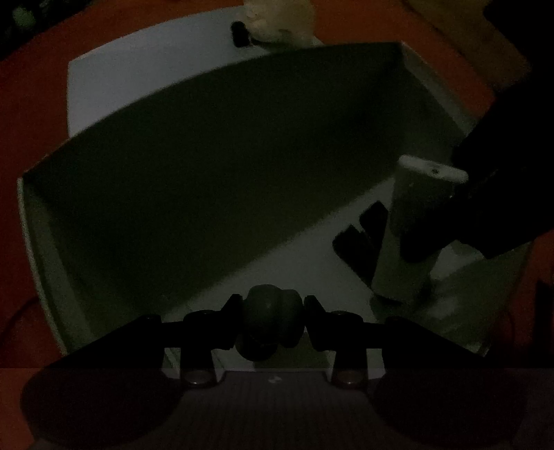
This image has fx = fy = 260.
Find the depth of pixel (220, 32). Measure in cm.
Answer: Looks like 28.1 cm.
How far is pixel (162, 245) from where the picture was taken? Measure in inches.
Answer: Depth: 8.5 in.
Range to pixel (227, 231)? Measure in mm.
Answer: 230 mm or so.
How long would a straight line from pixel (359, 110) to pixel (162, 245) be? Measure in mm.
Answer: Just about 266 mm.
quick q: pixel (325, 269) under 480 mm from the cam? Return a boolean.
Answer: True
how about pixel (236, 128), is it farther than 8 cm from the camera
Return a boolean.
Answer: True
